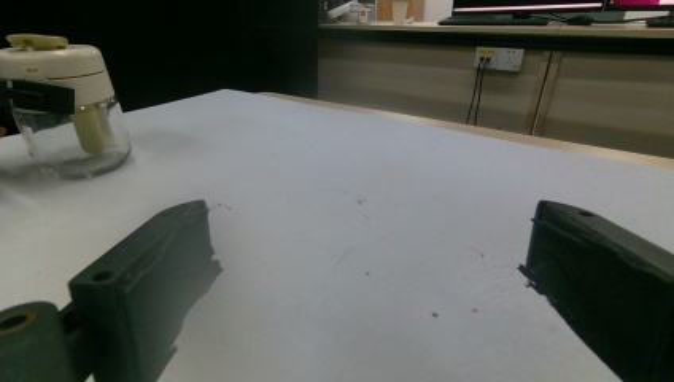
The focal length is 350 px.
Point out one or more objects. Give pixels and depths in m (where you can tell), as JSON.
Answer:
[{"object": "clear glass bowl", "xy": [70, 147]}, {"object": "chopper", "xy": [69, 96], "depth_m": 0.294}]

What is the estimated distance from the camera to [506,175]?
32.9cm

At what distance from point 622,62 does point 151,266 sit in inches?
58.54

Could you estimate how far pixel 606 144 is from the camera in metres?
1.21

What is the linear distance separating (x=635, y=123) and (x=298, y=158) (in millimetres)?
1313

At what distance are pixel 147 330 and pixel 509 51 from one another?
148.5 centimetres

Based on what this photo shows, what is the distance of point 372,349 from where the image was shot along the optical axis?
165 mm

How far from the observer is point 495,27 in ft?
4.13

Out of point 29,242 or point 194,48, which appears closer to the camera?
point 29,242

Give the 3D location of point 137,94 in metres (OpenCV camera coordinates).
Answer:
(-0.482, -0.236, 0.834)

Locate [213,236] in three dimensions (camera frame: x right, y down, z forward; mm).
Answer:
(-88, 32, 249)

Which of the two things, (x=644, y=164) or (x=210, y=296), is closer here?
(x=210, y=296)

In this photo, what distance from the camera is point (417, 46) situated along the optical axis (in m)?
1.45

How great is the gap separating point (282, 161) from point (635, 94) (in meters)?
1.31

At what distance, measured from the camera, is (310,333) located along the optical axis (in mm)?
174

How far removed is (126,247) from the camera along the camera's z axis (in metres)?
0.07

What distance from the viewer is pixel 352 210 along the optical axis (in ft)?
0.91

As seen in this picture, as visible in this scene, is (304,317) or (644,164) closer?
(304,317)
